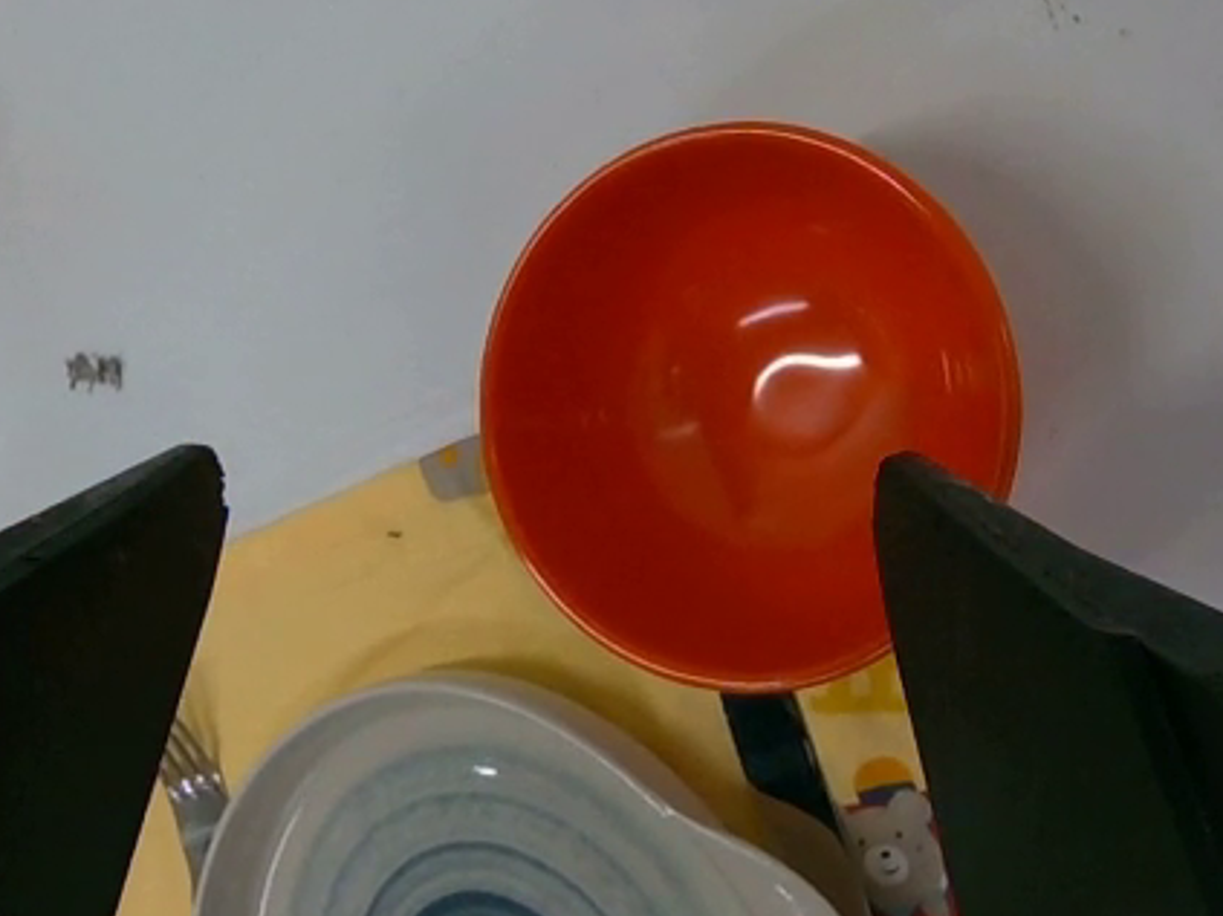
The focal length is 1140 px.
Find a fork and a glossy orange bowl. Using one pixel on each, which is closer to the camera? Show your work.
Fork: pixel (192, 772), depth ~ 35.3 cm
Glossy orange bowl: pixel (750, 313), depth ~ 24.8 cm
Compare the depths: 24.8 < 35.3
Closer to the camera: glossy orange bowl
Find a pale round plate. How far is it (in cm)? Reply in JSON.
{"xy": [455, 859], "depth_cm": 29.7}
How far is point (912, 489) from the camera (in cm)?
12.9
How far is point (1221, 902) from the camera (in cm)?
6.2
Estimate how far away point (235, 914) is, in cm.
32.2
